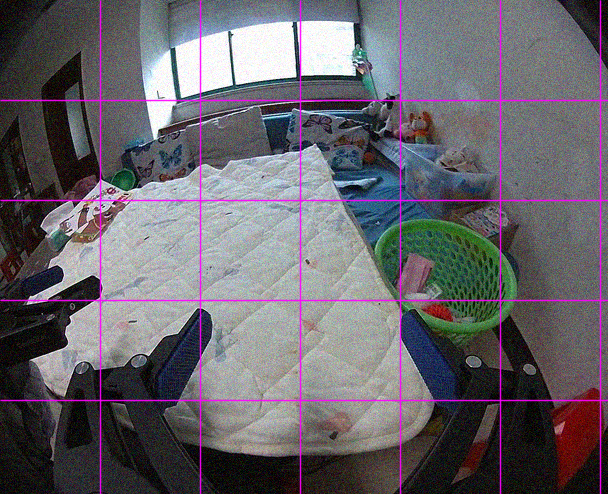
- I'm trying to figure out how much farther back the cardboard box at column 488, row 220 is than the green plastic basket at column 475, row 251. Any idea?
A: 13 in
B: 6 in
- A
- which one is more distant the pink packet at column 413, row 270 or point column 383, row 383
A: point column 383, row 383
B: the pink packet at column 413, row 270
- B
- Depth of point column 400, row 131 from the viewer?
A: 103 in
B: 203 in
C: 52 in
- C
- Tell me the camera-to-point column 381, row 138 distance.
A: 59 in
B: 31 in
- A
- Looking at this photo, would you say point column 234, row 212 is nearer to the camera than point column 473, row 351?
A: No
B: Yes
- B
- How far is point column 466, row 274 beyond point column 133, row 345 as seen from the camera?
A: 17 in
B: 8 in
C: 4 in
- B
